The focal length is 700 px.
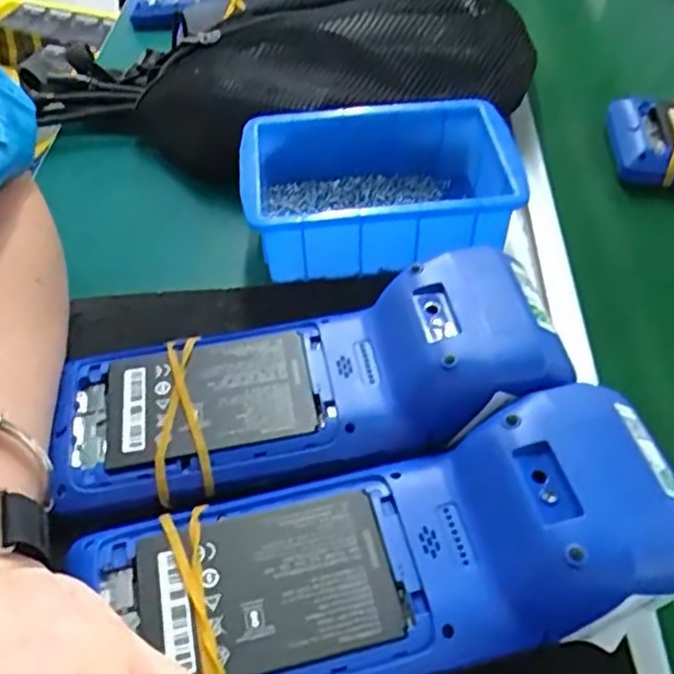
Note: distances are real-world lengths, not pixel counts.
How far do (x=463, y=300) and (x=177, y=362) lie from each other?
0.13 meters

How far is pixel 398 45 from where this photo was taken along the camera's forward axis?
0.43 m

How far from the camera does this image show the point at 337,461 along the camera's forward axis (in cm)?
29.1

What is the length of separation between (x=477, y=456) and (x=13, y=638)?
0.551 ft

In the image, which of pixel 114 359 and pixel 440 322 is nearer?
pixel 440 322

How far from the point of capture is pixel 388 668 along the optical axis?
23.9cm

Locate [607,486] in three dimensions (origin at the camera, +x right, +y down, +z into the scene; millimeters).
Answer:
(93, 51, 240)

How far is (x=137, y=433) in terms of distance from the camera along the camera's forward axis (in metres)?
0.30

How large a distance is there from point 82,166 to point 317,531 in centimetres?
33.8

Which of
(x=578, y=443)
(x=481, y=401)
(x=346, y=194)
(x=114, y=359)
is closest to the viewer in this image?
(x=578, y=443)

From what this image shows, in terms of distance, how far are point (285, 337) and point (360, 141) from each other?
15.2 cm

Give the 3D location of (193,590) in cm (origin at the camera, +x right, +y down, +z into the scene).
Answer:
(-5.1, 9.1, 25.0)

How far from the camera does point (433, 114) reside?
0.41 m

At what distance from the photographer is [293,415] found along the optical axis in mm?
300

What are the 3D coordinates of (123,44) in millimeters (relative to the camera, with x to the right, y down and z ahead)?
(-178, -244, 583)

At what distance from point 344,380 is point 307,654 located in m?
0.11

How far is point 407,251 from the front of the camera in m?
0.37

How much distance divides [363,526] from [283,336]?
0.10 meters

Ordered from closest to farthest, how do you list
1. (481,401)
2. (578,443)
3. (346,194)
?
(578,443)
(481,401)
(346,194)

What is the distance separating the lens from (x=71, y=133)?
49.0 centimetres

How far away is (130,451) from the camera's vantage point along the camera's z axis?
0.963 ft

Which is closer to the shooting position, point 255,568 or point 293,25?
point 255,568

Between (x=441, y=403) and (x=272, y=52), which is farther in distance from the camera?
(x=272, y=52)
